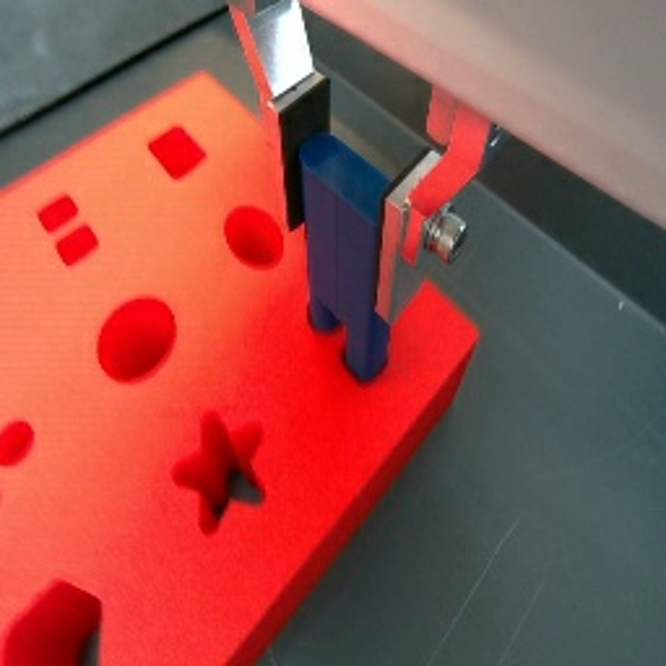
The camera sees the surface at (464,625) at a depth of 7.0 in.
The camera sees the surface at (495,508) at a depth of 7.8 in.
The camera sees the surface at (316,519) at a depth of 5.9 in.
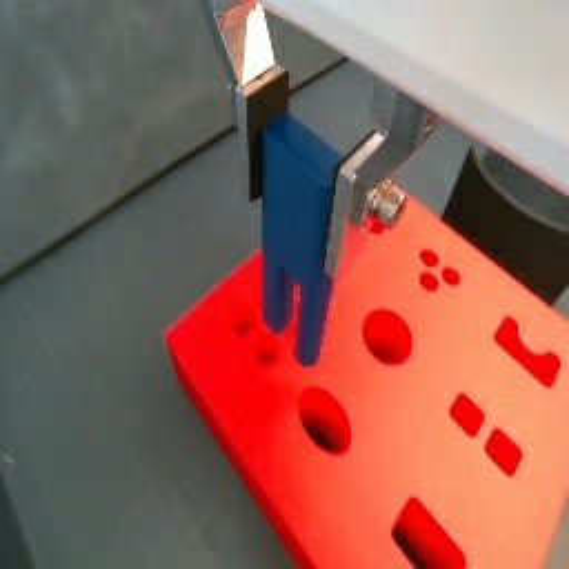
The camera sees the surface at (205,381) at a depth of 9.0 in.
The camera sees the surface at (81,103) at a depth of 13.6 in.
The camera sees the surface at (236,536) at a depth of 9.0 in.
